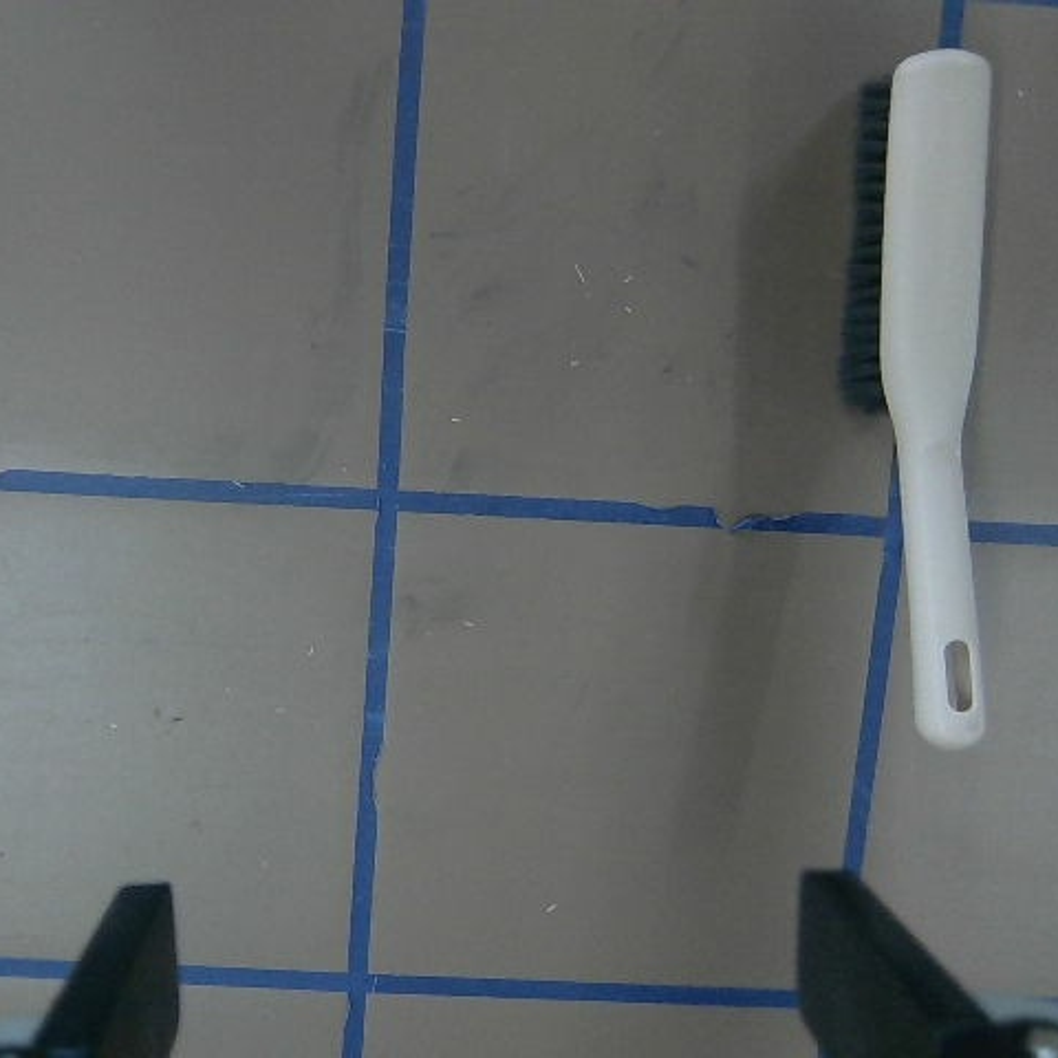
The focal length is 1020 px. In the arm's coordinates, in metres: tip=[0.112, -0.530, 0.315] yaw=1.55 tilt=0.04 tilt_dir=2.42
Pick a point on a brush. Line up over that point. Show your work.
Brush: at (920, 164)
Where the gripper would land: (416, 608)
Gap right in the image ≈ 0.199 m
Gap up in the image ≈ 0.181 m
Image right, in the arm's axes = (cos(yaw), sin(yaw)) = (cos(1.55), sin(1.55)) = (0.021, 1.000)
Image up, in the arm's axes = (-sin(yaw), cos(yaw)) = (-1.000, 0.021)
Move = gap right × image right + gap up × image up = 0.199 × (0.021, 1.000) + 0.181 × (-1.000, 0.021) = (-0.177, 0.203) m
Goal = tip + move = (0.112, -0.530) + (-0.177, 0.203) = (-0.065, -0.327) m
Length of the move = √((-0.177)² + 0.203²) = 0.269 m
Already lined up (within 0.02 m)? 0.269 ≥ 0.02, so no
